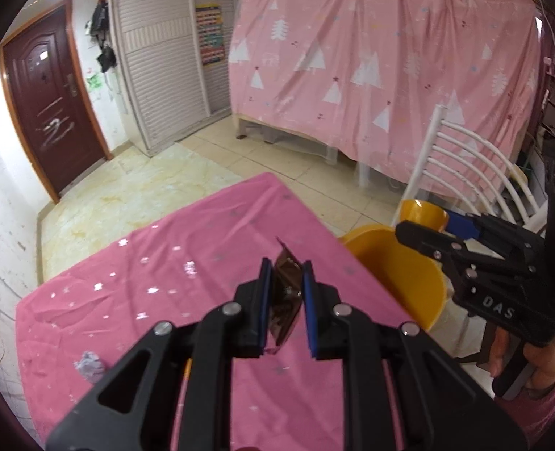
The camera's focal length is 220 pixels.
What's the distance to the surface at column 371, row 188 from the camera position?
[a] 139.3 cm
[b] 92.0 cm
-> a
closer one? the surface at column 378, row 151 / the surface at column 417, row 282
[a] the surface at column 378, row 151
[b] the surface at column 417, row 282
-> b
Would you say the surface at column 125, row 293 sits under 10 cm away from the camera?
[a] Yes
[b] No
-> b
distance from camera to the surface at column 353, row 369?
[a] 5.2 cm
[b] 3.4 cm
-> a
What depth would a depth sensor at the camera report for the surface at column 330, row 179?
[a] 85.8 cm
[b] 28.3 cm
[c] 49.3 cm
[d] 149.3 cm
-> d
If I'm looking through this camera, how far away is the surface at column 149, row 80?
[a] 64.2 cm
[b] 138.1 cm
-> b
